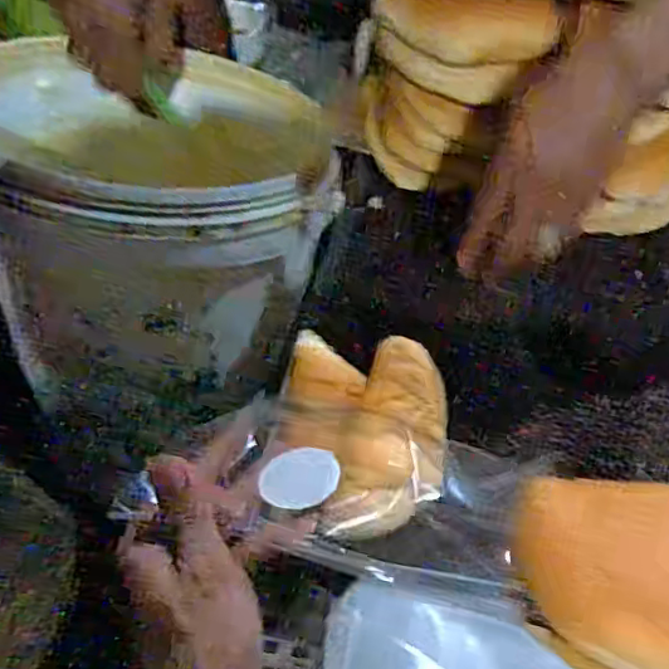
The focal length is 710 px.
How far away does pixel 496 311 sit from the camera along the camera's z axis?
65.3 cm

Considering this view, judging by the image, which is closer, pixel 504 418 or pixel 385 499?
pixel 385 499

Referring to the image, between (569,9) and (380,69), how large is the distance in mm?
159

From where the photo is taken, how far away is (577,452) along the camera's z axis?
0.625 meters

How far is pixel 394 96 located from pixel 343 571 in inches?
15.50

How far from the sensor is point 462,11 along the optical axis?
1.992ft

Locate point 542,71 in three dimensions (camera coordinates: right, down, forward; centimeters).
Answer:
(17.2, -20.4, 61.0)

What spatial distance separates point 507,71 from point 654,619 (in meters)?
0.498

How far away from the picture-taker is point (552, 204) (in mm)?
635

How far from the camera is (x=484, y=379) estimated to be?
65.5 cm

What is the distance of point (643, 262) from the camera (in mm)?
652

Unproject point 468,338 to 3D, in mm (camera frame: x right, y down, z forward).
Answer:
(125, 8, 657)

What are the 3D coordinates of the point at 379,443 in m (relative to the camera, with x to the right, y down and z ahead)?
(0.034, 0.084, 0.533)

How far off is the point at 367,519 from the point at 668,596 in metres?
0.315

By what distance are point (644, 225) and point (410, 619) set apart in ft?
1.318

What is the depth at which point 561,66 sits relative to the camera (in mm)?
605

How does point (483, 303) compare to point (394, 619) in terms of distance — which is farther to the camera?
point (483, 303)

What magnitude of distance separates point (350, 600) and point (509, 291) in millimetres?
316

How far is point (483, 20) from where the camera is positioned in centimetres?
60.7

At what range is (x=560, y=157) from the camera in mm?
625
